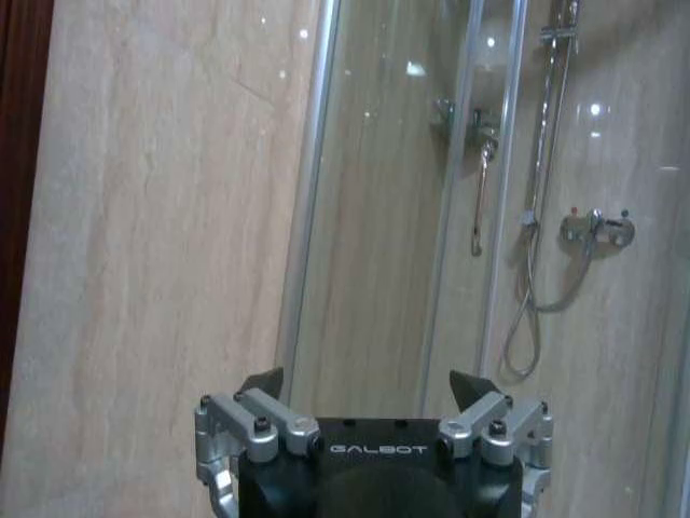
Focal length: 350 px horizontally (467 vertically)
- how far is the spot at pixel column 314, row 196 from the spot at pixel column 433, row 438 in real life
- About 76.2 cm.
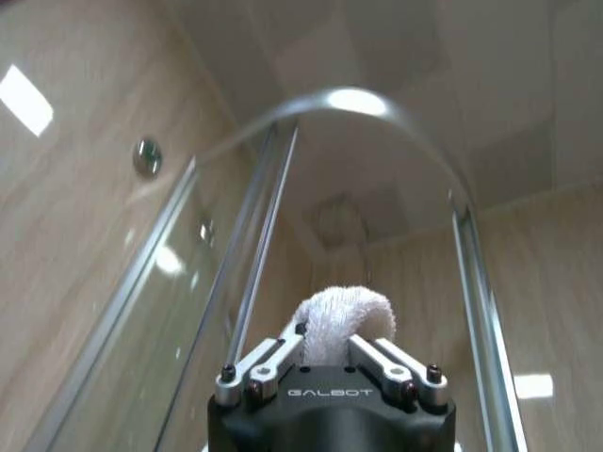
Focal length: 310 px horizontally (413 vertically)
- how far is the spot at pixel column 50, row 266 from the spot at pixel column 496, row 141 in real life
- About 148.7 cm.
